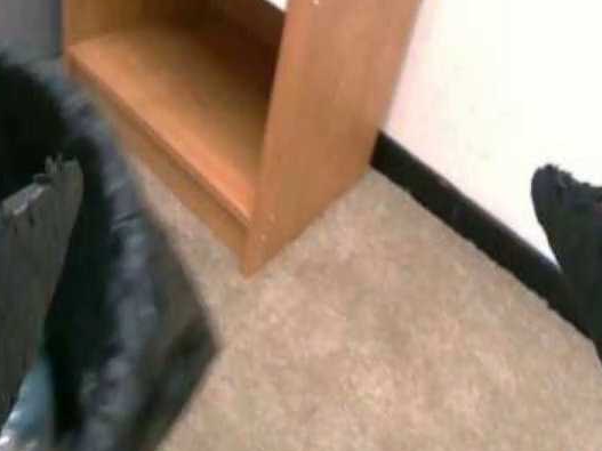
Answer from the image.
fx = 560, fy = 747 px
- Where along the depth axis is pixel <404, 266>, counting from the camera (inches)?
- 31.7 in
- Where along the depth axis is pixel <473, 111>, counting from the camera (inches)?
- 32.1 in
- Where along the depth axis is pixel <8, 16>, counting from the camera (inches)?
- 30.4 in
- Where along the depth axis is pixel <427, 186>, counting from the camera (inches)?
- 34.9 in
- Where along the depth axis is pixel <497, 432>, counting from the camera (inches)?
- 26.4 in
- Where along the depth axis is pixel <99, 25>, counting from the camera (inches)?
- 32.6 in
